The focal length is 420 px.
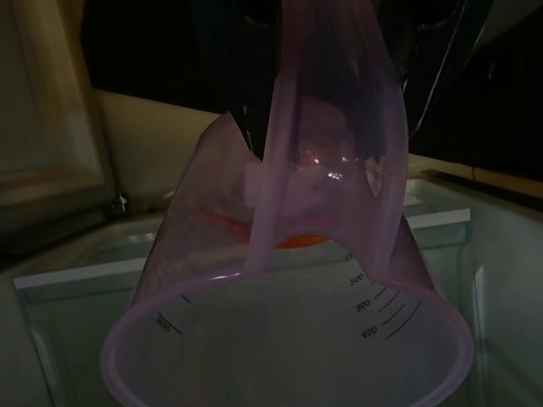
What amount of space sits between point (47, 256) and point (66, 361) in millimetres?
117

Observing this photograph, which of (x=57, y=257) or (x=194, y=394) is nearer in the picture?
(x=194, y=394)

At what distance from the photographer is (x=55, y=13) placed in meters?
0.588

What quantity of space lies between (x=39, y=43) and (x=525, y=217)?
603mm

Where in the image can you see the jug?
[289, 376]

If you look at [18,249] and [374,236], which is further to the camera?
[18,249]

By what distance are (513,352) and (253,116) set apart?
35.2 centimetres

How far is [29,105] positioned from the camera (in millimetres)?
499

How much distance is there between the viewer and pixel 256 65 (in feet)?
0.217

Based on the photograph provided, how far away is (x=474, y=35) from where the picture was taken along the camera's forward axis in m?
0.065

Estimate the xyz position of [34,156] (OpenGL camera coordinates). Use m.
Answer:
(-0.272, 0.053, -0.482)

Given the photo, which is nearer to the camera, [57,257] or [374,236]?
[374,236]

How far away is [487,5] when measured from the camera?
0.062 meters

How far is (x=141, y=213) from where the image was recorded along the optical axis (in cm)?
68.6

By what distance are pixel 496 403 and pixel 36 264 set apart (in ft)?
1.554

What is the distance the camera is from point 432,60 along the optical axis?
6.7cm

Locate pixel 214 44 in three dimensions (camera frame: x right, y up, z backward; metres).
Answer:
(-0.009, 0.025, -0.065)

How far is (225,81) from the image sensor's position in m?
0.069
